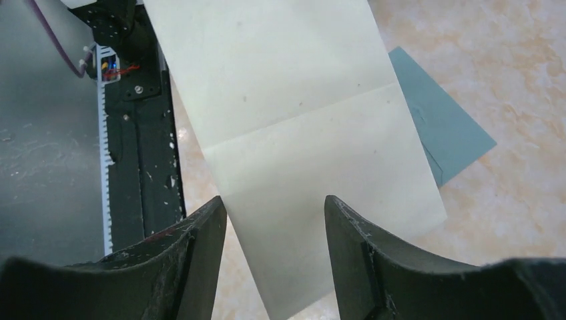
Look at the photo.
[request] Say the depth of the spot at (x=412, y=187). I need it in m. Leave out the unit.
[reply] 0.185
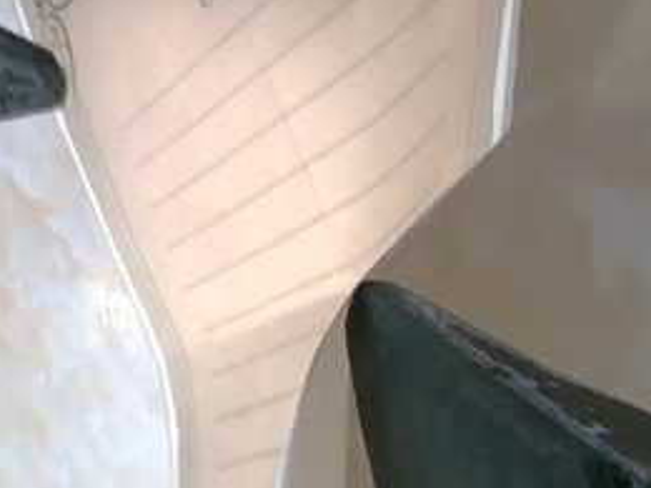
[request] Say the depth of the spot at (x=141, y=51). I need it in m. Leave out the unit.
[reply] 0.283
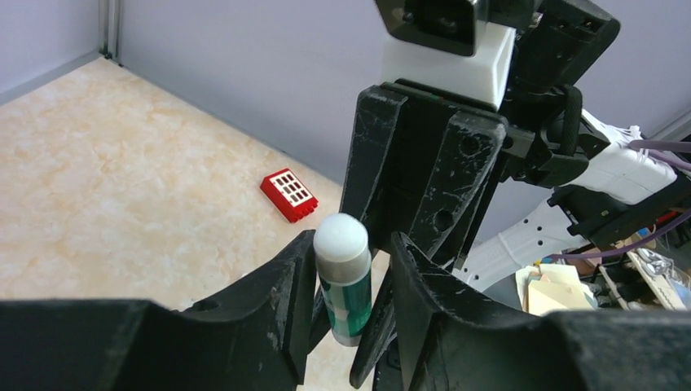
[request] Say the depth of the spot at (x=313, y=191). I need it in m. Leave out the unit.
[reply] 0.758
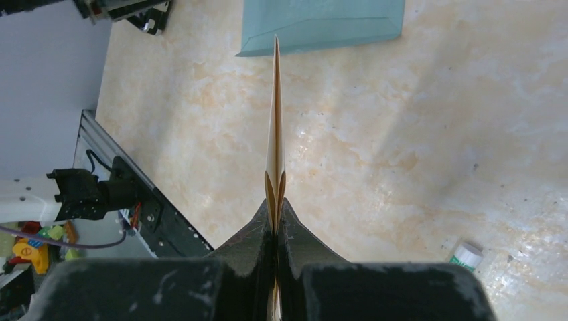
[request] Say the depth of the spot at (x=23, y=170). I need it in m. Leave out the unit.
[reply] 0.707
